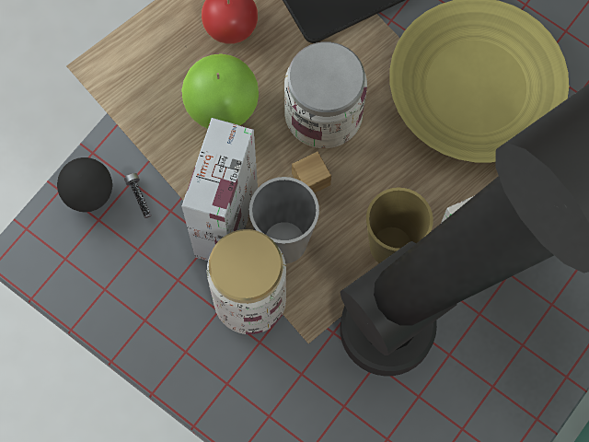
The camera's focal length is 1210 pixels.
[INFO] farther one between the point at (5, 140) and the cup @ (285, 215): point at (5, 140)
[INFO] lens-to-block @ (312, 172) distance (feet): 4.1
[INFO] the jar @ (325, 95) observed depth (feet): 4.0
